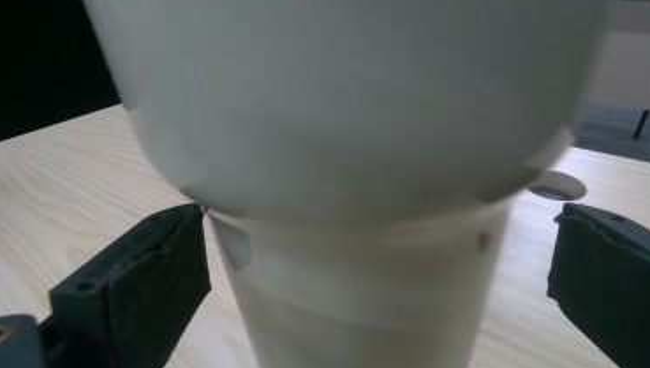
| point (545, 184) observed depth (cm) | 31.7 |
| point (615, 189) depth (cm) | 30.6 |
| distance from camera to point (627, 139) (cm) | 176.5 |
